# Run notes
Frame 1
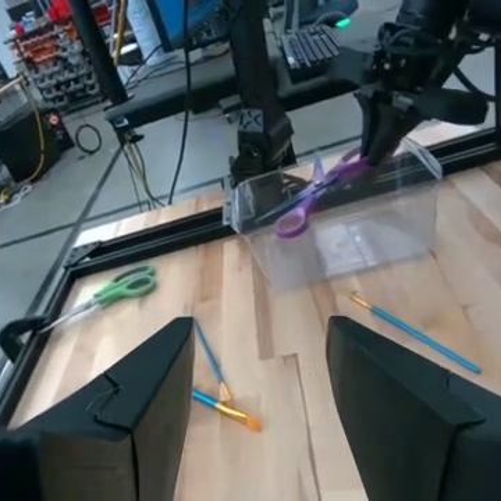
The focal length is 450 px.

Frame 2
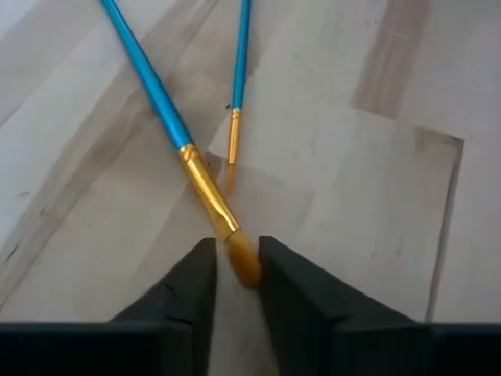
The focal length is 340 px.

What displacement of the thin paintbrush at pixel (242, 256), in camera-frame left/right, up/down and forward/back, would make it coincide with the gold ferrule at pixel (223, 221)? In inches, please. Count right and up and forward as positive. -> [-0.2, +0.4, +0.2]
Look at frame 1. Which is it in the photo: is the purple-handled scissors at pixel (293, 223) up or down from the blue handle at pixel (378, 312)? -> up
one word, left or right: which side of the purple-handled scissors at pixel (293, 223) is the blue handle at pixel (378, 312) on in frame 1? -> right
